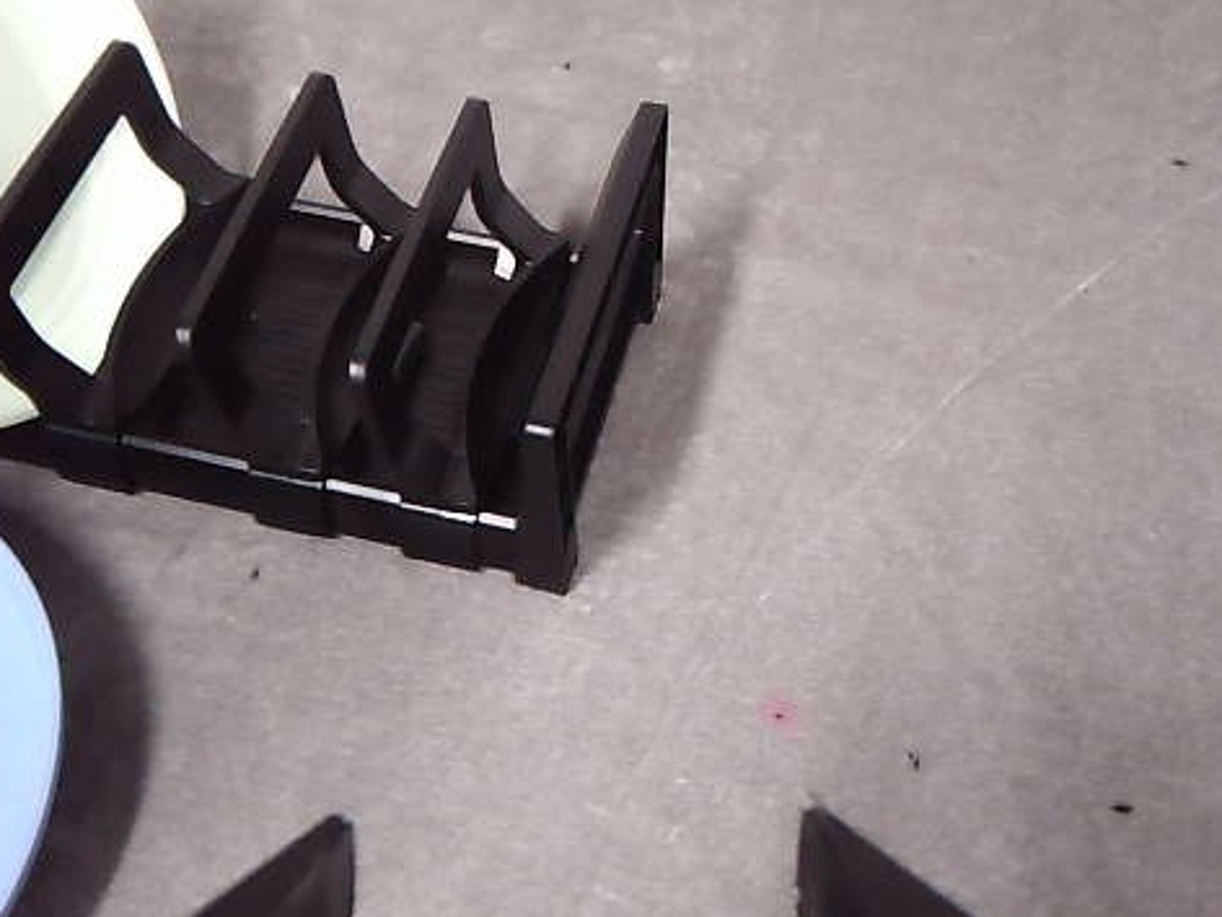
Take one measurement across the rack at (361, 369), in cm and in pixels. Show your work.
Physical size ≈ 12.2 cm
Edge pixels: (252, 512), (344, 119)
Size in the image = √((344 - 252)² + (512 - 119)²) = 404 px
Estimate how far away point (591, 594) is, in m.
0.341
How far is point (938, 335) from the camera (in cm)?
38.3
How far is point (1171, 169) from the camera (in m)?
0.414
